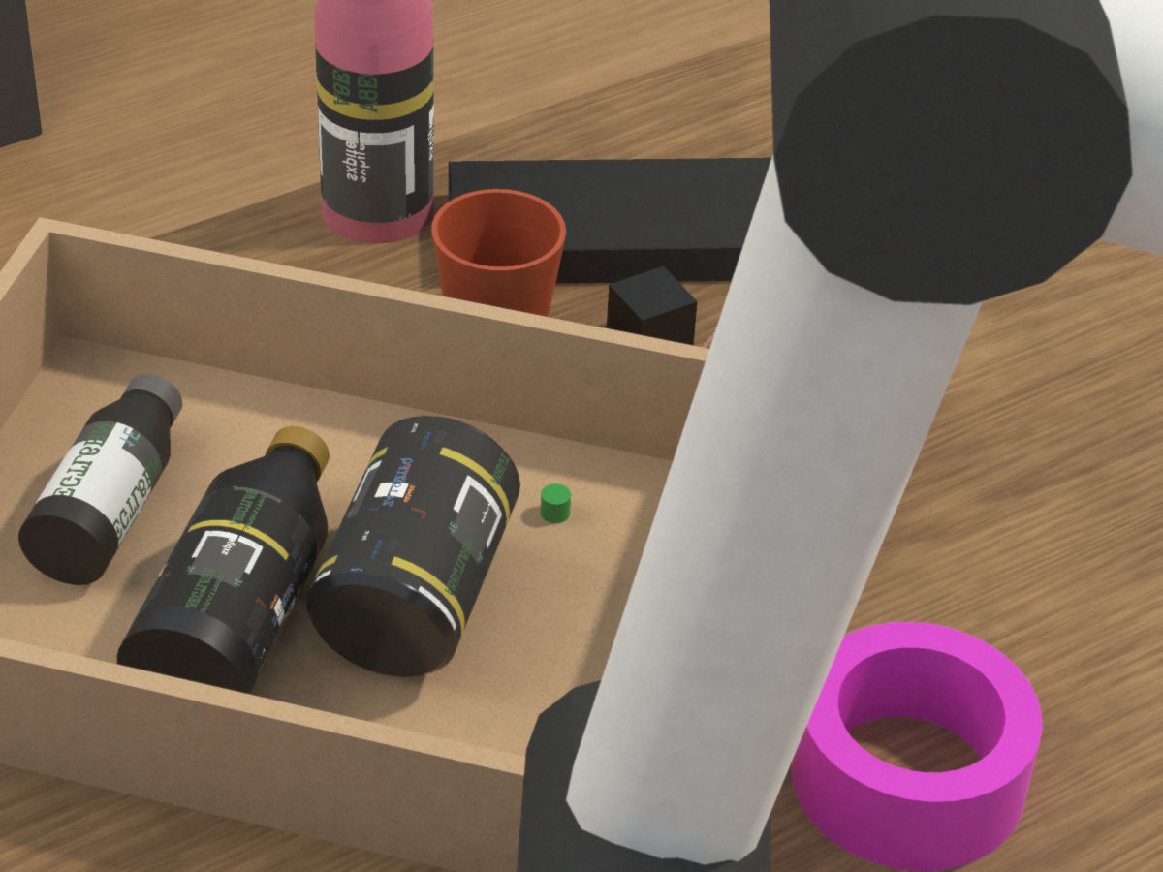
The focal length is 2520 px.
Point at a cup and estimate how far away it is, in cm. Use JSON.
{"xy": [499, 242], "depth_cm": 138.4}
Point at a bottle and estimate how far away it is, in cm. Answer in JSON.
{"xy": [235, 570], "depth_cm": 116.8}
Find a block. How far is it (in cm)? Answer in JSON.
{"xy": [652, 307], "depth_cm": 137.0}
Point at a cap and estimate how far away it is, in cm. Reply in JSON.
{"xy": [555, 503], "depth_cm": 127.8}
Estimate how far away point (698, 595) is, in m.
0.794
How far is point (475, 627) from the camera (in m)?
1.231
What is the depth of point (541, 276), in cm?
133.2
